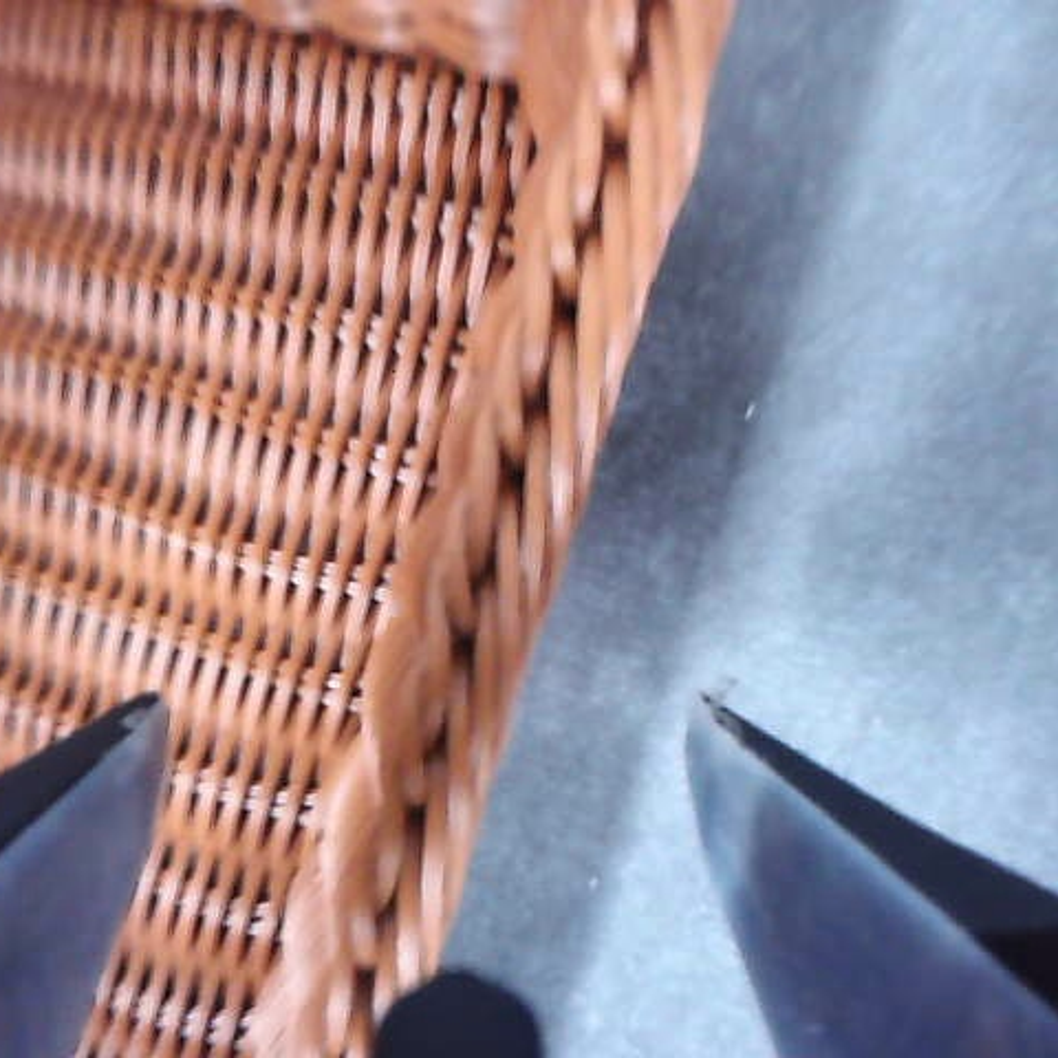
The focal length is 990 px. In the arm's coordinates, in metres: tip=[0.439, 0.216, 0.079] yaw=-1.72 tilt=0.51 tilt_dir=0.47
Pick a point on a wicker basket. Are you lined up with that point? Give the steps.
Wicker basket: at (179, 342)
Going straight down, the gripper lands at: (453, 764)
Offset right in the picture ≈ -0.070 m
Offset up in the picture ≈ 0.066 m
Picture right, in the arm's axes = (cos(yaw), sin(yaw)) = (cos(-1.72), sin(-1.72)) = (-0.149, -0.989)
Picture up, in the arm's axes = (-sin(yaw), cos(yaw)) = (0.989, -0.149)
Move = offset right × picture right + offset up × picture up = -0.070 × (-0.149, -0.989) + 0.066 × (0.989, -0.149) = (0.076, 0.059) m
New position = tip + move = (0.439, 0.216) + (0.076, 0.059) = (0.515, 0.275) m
Distance to move = √(0.076² + 0.059²) = 0.096 m
Lined up (within 0.02 m)? 0.096 ≥ 0.02, so no
